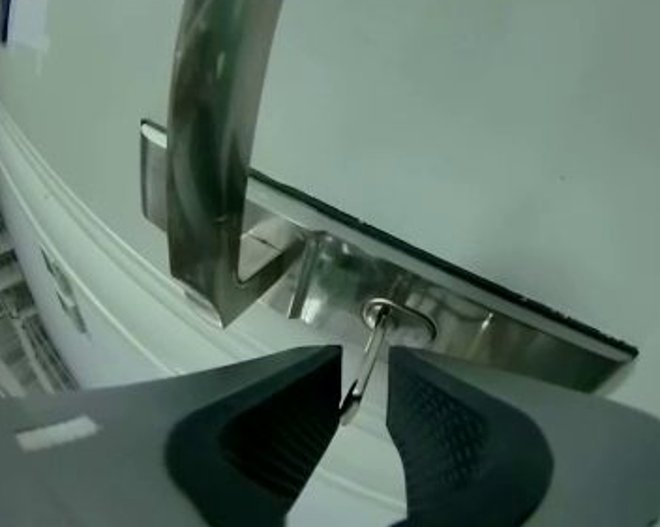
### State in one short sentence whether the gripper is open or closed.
The gripper is open, with a gap between its fingers.

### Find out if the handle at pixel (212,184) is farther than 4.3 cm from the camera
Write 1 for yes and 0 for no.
1

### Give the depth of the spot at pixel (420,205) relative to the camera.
10.4 cm

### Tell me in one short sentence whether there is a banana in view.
No, there is no banana in view.

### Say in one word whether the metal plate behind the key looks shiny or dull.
Shiny

